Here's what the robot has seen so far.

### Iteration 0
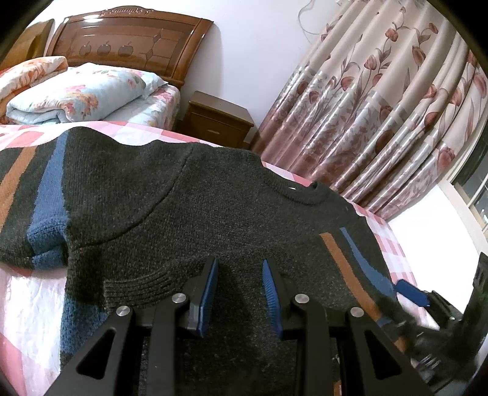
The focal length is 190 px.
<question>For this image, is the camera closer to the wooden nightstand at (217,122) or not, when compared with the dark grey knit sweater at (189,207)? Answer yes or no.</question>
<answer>no</answer>
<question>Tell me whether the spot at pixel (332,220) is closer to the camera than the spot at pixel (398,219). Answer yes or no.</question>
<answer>yes</answer>

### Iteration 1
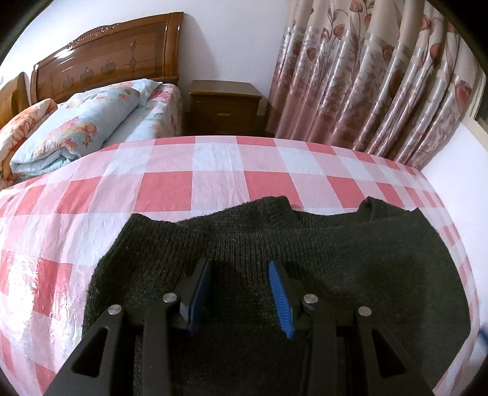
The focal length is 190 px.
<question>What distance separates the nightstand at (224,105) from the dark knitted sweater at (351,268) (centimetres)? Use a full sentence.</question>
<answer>Measured point to point, the nightstand at (224,105) and the dark knitted sweater at (351,268) are 118.1 centimetres apart.</answer>
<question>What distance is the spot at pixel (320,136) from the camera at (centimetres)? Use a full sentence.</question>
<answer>The spot at pixel (320,136) is at a depth of 78.3 centimetres.</answer>
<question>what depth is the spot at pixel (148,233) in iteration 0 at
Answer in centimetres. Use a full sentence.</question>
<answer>The spot at pixel (148,233) in iteration 0 has a depth from the camera of 11.9 centimetres.</answer>
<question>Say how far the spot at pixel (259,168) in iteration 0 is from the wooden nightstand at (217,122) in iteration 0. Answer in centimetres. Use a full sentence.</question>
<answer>In the real scene, the spot at pixel (259,168) in iteration 0 and the wooden nightstand at (217,122) in iteration 0 are separated by 102.5 centimetres, point to point.</answer>
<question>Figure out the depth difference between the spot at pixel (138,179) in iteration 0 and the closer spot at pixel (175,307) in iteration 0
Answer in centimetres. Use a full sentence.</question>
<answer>Behind the spot at pixel (175,307) in iteration 0, at a greater camera distance, sits the spot at pixel (138,179) in iteration 0, by 7.6 centimetres.</answer>
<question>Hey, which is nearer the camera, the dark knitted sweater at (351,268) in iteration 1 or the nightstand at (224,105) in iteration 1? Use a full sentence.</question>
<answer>Of the nightstand at (224,105) in iteration 1 and the dark knitted sweater at (351,268) in iteration 1, the one nearer the lens is the dark knitted sweater.</answer>
